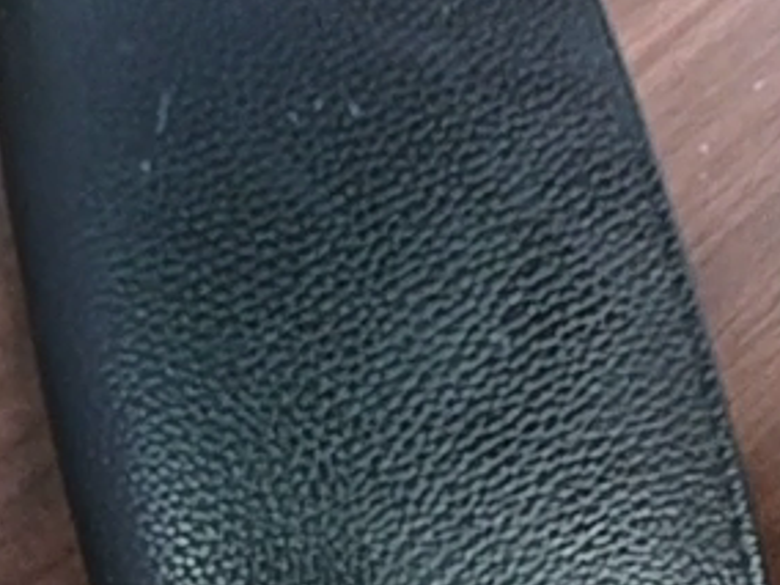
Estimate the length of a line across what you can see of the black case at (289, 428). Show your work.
Real size ≈ 10.1 cm
Edge pixels: (63, 477), (705, 339)
Size in pixels = √((705 - 63)² + (477 - 339)²) = 657 px
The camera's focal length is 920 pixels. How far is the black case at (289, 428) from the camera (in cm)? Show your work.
Distance = focal length · real size / size in pixels = 920 · 10.1 / 657 = 14.1 cm
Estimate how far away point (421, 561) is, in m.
0.128
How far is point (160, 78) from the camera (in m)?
0.140
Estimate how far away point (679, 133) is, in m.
0.197
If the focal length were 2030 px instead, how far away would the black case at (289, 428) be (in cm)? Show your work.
Distance = focal length · real size / size in pixels = 2030 · 10.1 / 657 = 31.2 cm
